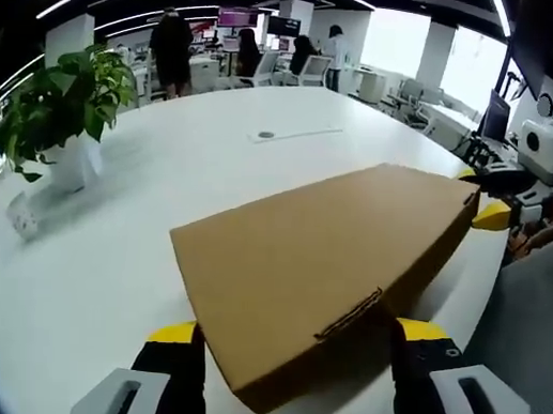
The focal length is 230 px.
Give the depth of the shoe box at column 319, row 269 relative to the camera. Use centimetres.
Depth: 11.9cm.
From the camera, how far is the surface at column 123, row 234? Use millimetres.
I'd say 292mm.
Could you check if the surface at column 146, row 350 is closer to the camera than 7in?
Yes.
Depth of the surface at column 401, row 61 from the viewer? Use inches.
150.1in.
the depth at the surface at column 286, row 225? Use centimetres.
Estimated at 16.3cm.
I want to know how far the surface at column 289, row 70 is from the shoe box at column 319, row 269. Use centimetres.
~332.4cm
